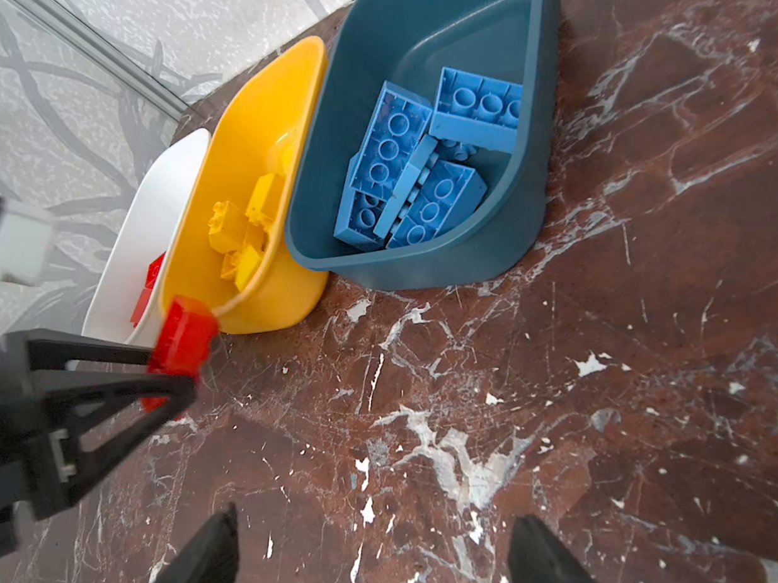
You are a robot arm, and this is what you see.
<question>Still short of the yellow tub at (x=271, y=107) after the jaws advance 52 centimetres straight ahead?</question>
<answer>No.</answer>
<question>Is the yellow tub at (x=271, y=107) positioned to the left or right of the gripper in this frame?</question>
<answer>Left, as far as I can tell.</answer>
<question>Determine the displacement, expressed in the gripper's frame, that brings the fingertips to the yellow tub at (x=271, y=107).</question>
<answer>Shift 9.1 centimetres left, 4.7 centimetres up and 40.4 centimetres forward.</answer>
